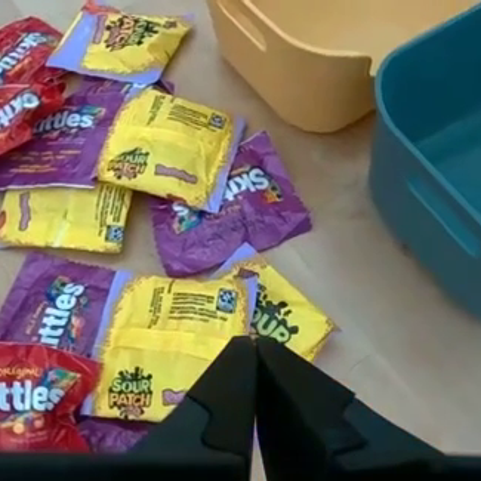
the yellow packet near <56, 216> width, estimated: 3.5 cm.
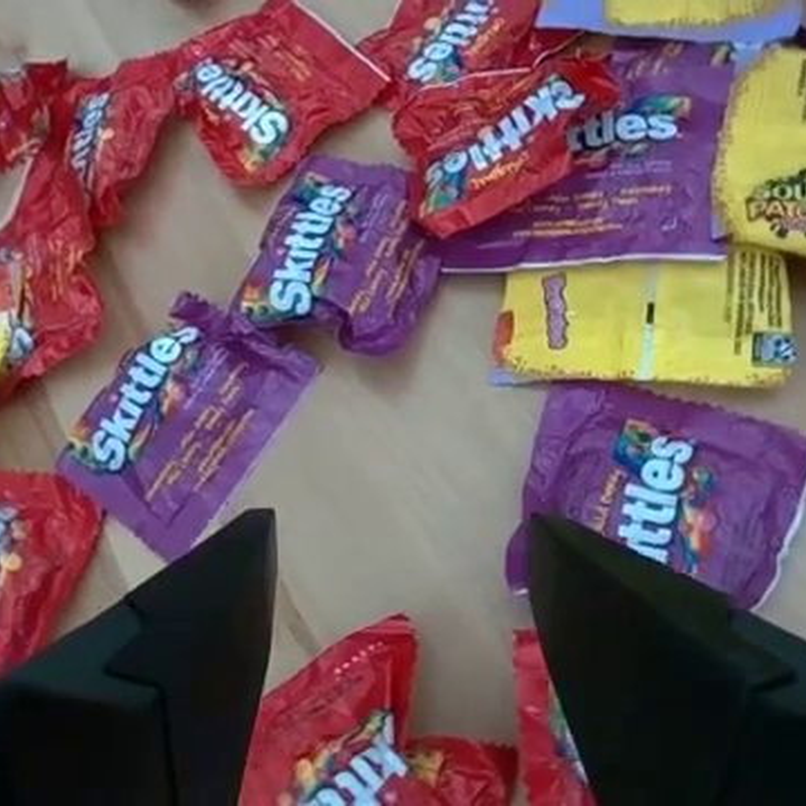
the purple packet near <177, 426> width, estimated: 5.9 cm.
